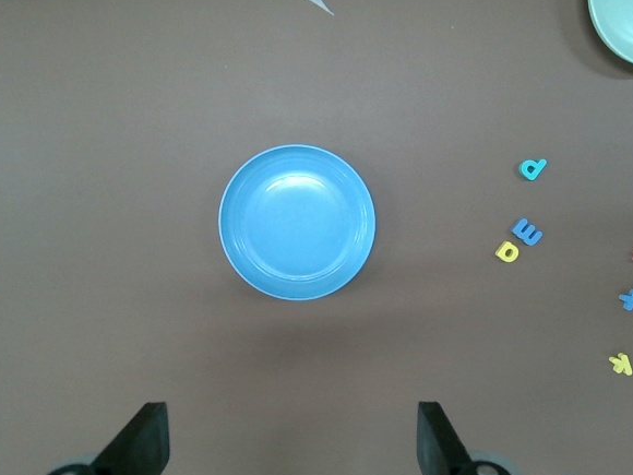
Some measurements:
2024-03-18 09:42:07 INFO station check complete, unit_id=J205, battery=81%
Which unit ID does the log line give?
The log line gives the unit ID as J205.
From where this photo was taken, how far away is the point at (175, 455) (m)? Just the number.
0.604
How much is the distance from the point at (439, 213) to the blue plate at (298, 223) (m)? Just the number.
0.186
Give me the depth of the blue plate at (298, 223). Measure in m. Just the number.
0.553
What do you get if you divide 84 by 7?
Dividing 84 by 7 gives 12.
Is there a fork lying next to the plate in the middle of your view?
No, there isn't.
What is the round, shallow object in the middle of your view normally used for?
It is normally used for serving or holding food.
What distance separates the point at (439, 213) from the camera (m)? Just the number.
0.559
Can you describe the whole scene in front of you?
I'm looking down at a plain grey-brown surface with a blue plate near the middle. Several small colourful letter-shaped pieces are scattered on the right, and part of a pale turquoise dish shows in the top right corner. The dark tips of my gripper are visible along the bottom edge.
